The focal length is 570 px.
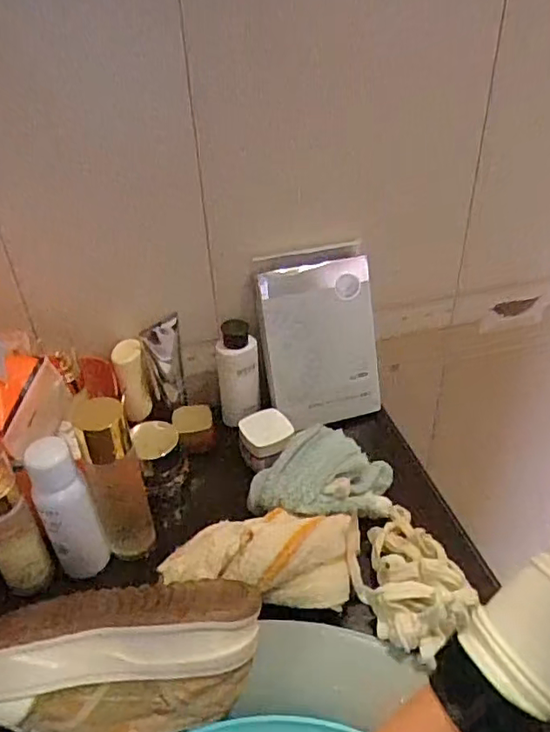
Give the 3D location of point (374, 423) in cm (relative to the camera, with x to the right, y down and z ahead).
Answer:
(11.9, 6.9, 68.3)

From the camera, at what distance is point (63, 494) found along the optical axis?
46.3cm

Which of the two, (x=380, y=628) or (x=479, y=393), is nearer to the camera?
(x=380, y=628)

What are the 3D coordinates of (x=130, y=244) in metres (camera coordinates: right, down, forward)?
(-0.171, -0.144, 0.681)

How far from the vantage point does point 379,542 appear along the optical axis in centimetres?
51.2

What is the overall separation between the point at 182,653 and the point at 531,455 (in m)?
0.74

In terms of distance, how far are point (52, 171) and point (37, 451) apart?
28.7 centimetres

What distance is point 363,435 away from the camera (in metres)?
0.69

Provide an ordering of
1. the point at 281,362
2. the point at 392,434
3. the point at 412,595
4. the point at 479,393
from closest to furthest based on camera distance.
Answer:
the point at 412,595
the point at 281,362
the point at 392,434
the point at 479,393

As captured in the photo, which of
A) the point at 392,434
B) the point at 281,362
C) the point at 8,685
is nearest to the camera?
the point at 8,685

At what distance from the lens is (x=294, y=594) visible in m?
0.46

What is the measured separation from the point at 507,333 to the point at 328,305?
0.29 m

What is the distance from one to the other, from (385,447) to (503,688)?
416 millimetres

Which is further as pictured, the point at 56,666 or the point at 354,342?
the point at 354,342

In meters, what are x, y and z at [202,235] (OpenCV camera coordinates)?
(-0.081, -0.146, 0.638)

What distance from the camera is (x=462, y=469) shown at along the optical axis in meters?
0.92

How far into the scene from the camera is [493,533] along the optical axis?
1.00m

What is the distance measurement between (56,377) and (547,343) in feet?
2.15

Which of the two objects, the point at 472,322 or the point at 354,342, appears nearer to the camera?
the point at 354,342

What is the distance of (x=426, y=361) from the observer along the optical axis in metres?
0.78

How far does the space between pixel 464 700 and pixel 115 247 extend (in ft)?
1.89

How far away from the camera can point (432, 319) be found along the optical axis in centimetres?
73.1

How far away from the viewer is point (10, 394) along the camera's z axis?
46.6cm
